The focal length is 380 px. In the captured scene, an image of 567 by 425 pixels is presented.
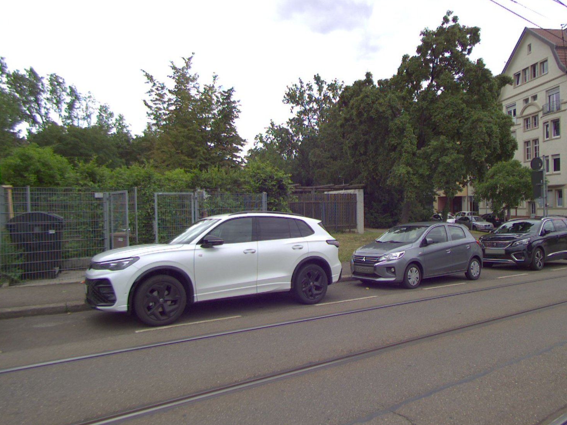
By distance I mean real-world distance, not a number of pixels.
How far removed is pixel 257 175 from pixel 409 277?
18.3ft

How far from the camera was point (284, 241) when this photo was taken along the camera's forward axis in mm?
6732

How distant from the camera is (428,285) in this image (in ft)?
26.3

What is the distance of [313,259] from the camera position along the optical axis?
7.31 m

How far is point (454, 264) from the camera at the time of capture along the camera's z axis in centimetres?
941

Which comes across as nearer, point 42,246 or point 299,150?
point 42,246

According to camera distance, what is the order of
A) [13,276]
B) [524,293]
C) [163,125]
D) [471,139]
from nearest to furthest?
[524,293] → [13,276] → [471,139] → [163,125]

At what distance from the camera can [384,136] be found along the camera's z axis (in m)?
16.5

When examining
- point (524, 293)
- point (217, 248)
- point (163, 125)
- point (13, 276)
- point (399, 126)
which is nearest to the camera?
point (217, 248)

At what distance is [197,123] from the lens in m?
25.0

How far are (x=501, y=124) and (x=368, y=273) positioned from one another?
32.5ft

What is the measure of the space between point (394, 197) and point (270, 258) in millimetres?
25314

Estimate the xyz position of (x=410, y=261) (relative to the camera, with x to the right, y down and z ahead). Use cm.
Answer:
(290, 106, 860)

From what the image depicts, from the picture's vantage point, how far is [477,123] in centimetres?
1318

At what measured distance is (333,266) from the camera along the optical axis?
730cm

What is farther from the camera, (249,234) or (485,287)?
(485,287)

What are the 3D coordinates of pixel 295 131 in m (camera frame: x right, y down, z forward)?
(1.94, -12.32, 60.43)

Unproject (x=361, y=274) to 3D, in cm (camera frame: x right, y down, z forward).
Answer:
(182, 138, 884)

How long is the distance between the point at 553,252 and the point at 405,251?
7.31 meters

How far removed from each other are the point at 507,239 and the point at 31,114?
294 feet

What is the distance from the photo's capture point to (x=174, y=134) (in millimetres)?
24875

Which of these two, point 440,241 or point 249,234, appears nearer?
point 249,234

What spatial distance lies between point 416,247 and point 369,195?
23.2 m
